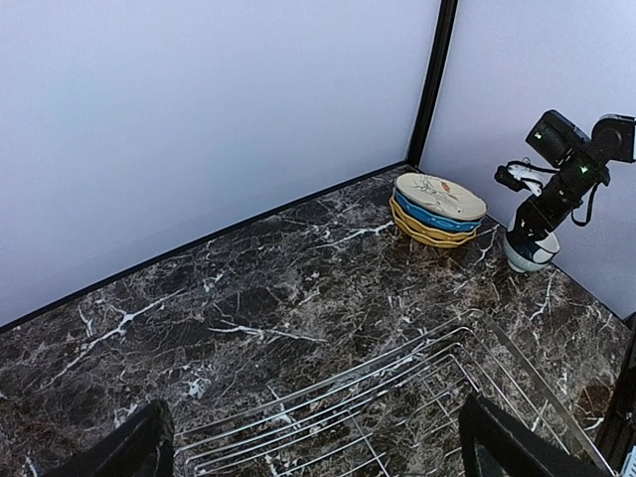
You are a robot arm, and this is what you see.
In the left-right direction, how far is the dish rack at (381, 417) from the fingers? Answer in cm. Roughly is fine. Right 9 cm
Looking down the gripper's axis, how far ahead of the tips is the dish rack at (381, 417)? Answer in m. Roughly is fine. 0.20 m
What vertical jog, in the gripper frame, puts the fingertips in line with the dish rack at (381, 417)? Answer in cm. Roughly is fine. Down 27 cm
